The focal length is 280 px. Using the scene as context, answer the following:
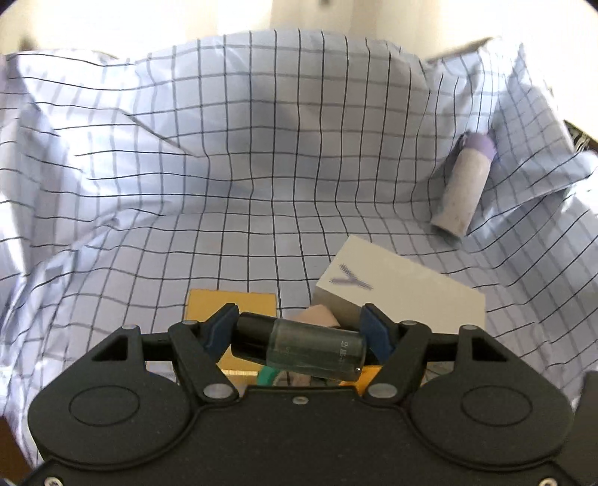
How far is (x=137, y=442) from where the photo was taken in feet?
0.12

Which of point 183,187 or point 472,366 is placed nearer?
point 472,366

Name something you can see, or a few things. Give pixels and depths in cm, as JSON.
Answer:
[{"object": "checked cloth", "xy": [262, 157], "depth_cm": 38.7}, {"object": "black cap", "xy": [253, 337], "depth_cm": 12.2}]

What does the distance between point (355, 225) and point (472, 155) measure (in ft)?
0.74

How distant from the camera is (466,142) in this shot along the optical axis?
382 mm

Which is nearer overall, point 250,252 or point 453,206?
point 250,252

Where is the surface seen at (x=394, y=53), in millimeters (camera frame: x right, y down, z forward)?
(135, -281, 326)

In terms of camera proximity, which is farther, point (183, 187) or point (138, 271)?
point (183, 187)

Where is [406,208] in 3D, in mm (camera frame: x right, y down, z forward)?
(177, -61, 452)

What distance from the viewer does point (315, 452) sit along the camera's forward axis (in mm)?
42

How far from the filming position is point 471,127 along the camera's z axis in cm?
38.4

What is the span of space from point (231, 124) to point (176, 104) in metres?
0.08

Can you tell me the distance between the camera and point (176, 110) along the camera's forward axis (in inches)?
11.73

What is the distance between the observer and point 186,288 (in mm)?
283

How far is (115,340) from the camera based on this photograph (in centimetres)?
7.5

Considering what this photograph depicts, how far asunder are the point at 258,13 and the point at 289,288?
1.260 ft

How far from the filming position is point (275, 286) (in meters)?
0.31

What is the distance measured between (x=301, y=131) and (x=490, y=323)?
36.3 cm
